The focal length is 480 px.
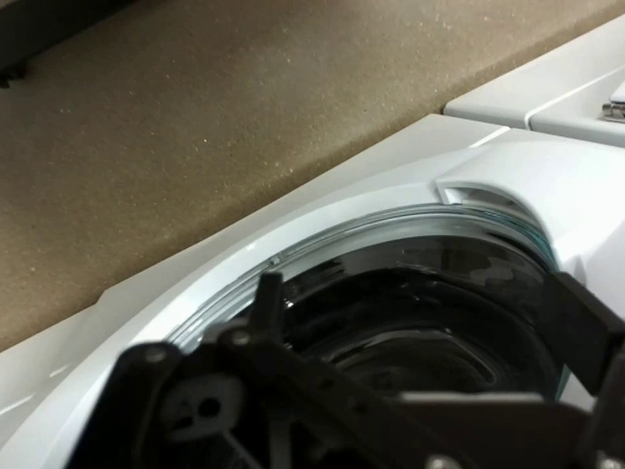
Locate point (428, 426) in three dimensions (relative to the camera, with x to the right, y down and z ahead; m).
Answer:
(0.022, 0.036, 0.090)

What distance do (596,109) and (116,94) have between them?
621mm

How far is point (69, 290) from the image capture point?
0.793m

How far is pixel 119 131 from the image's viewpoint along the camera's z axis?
0.721 m

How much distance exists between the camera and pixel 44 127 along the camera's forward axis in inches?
27.73

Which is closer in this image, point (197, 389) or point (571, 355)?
point (197, 389)

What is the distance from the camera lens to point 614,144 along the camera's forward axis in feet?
1.407

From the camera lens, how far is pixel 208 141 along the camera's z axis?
0.746 m

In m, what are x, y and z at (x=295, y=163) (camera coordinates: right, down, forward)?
(-0.028, -0.116, 0.778)

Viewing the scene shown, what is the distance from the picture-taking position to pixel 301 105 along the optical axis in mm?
749

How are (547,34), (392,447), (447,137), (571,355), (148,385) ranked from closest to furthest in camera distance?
(392,447) < (148,385) < (571,355) < (447,137) < (547,34)

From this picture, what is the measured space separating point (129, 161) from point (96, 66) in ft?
0.462

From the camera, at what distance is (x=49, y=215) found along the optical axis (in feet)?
2.453

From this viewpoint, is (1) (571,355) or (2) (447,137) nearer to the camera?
(1) (571,355)

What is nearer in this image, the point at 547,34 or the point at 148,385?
the point at 148,385

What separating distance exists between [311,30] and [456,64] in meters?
0.240

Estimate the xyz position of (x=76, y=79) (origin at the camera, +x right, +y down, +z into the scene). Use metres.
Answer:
(-0.336, -0.222, 0.689)

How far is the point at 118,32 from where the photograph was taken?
677 mm

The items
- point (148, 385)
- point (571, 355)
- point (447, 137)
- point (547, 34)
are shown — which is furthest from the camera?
point (547, 34)

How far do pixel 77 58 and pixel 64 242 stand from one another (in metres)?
0.282

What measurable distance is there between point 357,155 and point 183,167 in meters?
0.277

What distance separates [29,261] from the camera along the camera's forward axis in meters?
0.767

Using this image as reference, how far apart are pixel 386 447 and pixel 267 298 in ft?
0.229
